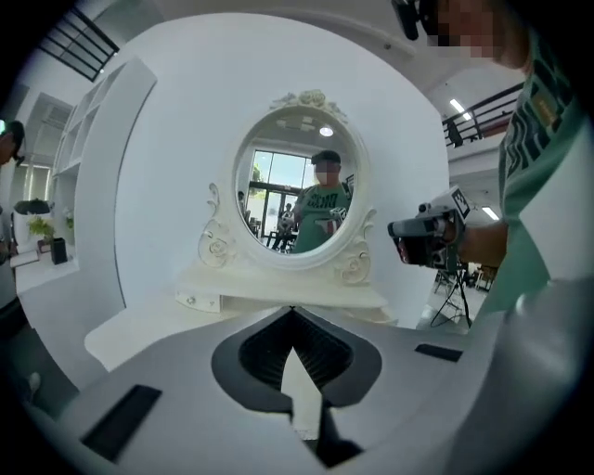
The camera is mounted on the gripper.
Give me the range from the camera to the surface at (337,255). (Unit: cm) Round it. About 50 cm.
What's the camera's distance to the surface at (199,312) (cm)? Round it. About 36 cm.
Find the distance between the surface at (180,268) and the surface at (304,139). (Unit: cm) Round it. About 72 cm.
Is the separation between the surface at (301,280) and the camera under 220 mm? No.
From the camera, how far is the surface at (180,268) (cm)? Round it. About 46 cm.
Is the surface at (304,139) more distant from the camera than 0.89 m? No.
